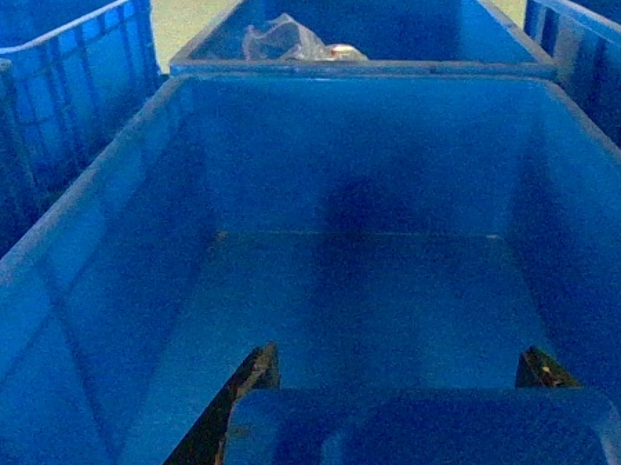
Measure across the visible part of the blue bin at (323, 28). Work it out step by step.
Physical span ≈ 34.0 cm
Edges: (208, 27), (519, 30)
Span in the image = √((519 − 208)² + (30 − 27)²) = 311 px
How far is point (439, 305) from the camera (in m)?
0.455
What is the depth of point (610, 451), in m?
0.067
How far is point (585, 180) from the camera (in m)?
0.360
